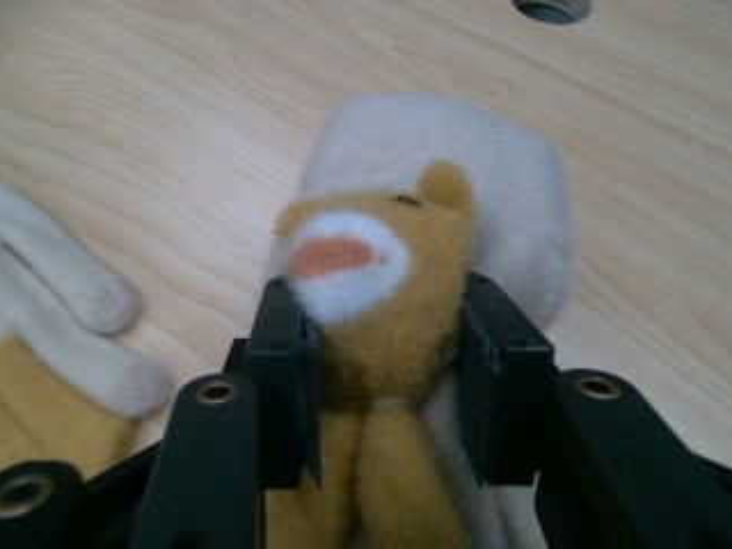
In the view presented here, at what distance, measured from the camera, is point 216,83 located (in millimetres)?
267

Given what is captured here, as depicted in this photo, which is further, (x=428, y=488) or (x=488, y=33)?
(x=488, y=33)

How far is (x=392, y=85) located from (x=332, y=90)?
0.033 metres

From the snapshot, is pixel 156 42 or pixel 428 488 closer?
pixel 428 488

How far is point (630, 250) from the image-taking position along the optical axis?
231mm

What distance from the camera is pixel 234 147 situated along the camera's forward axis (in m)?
0.245

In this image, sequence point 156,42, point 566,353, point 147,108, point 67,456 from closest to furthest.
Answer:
1. point 67,456
2. point 566,353
3. point 147,108
4. point 156,42

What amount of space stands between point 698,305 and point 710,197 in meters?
0.063

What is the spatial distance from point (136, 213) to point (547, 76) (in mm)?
232

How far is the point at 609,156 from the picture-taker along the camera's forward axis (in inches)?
10.16

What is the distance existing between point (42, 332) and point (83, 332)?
0.014 meters

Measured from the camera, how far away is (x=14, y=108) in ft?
0.817

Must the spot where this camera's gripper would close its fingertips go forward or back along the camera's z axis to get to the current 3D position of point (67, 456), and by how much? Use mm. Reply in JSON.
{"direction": "forward", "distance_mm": 42}

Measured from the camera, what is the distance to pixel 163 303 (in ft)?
0.658

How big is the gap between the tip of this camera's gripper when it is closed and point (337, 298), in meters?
0.027

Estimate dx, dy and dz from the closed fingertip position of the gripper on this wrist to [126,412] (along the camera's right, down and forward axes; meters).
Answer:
(-0.086, 0.042, 0.057)

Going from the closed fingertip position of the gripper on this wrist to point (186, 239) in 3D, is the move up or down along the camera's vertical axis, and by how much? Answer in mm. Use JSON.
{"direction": "up", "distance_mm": 22}

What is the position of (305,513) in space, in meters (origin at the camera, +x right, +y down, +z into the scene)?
(-0.010, 0.039, 0.080)

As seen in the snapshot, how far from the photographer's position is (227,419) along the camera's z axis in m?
0.062

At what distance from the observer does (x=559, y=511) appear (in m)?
0.070

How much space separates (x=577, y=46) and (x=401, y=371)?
0.937 feet

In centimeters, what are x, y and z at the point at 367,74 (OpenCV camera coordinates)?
(0.0, -11.2, 27.8)

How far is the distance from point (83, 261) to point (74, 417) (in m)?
0.065

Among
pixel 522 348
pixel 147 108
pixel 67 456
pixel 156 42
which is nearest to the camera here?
pixel 522 348

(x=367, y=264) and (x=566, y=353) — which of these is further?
(x=566, y=353)

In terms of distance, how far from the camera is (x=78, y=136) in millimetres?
242

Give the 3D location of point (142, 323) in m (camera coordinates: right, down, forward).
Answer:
(-0.090, 0.020, 0.196)
